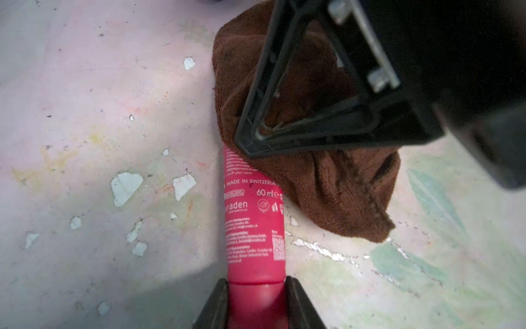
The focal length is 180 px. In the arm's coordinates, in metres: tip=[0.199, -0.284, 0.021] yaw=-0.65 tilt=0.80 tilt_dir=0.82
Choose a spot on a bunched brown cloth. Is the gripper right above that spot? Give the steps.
Bunched brown cloth: at (342, 188)
Going straight down, the gripper lands at: (257, 279)
Offset right in the image ≈ 0.034 m
Offset up in the image ≈ 0.038 m
Image right, in the arm's axes = (cos(yaw), sin(yaw)) = (cos(-0.65), sin(-0.65)) = (0.796, -0.605)
Image up, in the arm's axes = (-sin(yaw), cos(yaw)) = (0.605, 0.796)
Move = offset right * image right + offset up * image up = 0.034 * (0.796, -0.605) + 0.038 * (0.605, 0.796) = (0.050, 0.010) m
New position = tip + move = (0.199, -0.284) + (0.050, 0.010) = (0.249, -0.274) m
Distance to move = sqrt(0.050^2 + 0.010^2) = 0.051 m
Lined up (within 0.02 m)? 0.051 >= 0.02, so no
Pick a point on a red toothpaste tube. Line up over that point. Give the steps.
Red toothpaste tube: at (255, 221)
Going straight down, the gripper lands at: (257, 279)
Offset right in the image ≈ -0.003 m
Offset up in the image ≈ 0.027 m
Image right, in the arm's axes = (cos(yaw), sin(yaw)) = (cos(-0.65), sin(-0.65)) = (0.796, -0.605)
Image up, in the arm's axes = (-sin(yaw), cos(yaw)) = (0.605, 0.796)
Move = offset right * image right + offset up * image up = -0.003 * (0.796, -0.605) + 0.027 * (0.605, 0.796) = (0.014, 0.023) m
New position = tip + move = (0.199, -0.284) + (0.014, 0.023) = (0.213, -0.261) m
Distance to move = sqrt(0.014^2 + 0.023^2) = 0.027 m
Lined up to begin with (within 0.02 m)? 0.027 >= 0.02, so no
